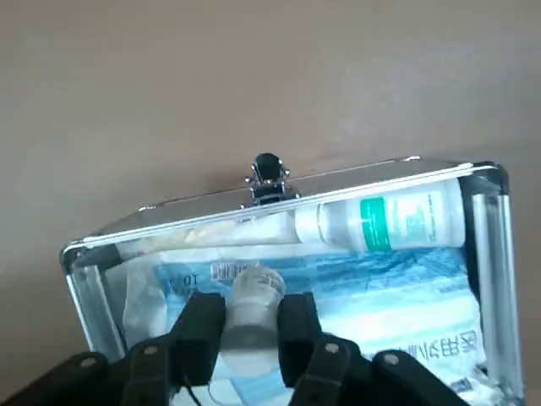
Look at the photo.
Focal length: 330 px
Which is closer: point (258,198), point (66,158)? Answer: point (258,198)
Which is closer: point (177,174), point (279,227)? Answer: point (279,227)
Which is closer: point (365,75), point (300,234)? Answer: point (300,234)
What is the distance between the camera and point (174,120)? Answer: around 29 cm
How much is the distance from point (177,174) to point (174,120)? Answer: around 5 cm
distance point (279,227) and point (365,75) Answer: around 16 cm
